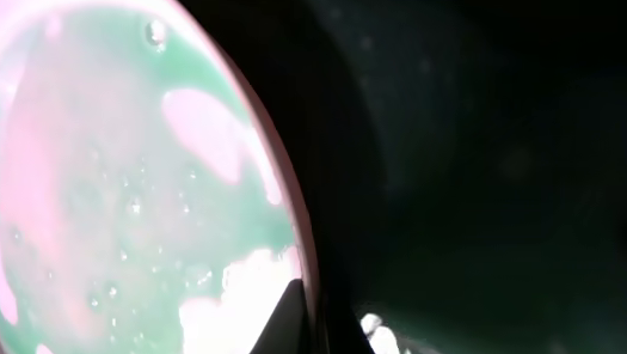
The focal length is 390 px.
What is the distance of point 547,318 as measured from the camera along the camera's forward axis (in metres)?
0.088

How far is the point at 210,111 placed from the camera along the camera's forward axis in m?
0.109

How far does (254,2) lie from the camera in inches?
4.02

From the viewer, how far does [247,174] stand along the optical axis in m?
0.108

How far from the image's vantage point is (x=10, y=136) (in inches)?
5.80

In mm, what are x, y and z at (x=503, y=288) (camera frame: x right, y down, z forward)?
(44, 26, 90)

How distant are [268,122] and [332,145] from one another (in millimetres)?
19

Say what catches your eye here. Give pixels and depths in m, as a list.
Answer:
- smeared plate [110,196]: 0.132 m

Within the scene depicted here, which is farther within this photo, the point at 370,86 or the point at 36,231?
the point at 36,231

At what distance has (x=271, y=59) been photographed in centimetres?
10.3

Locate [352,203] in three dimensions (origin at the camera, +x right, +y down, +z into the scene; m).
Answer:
(0.010, 0.007, 0.101)

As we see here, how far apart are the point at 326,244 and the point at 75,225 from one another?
0.097 metres

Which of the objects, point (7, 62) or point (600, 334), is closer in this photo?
point (600, 334)

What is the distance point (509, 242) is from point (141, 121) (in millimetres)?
108

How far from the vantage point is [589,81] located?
77 mm

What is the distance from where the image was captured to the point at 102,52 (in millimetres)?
122

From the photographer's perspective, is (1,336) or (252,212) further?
(1,336)

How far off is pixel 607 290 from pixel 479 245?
0.026m
